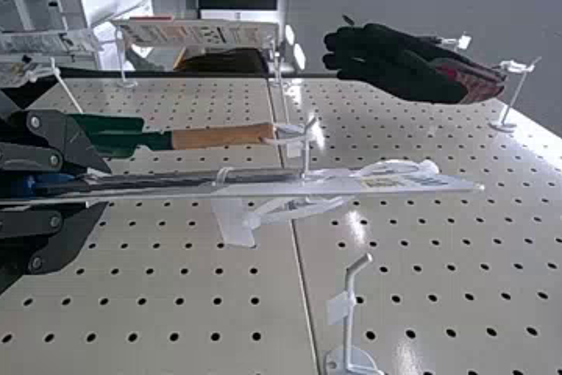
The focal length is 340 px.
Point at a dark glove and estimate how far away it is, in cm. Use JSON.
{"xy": [389, 58], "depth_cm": 41.7}
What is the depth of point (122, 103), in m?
0.56
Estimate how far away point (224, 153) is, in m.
0.43
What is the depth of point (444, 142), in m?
0.46
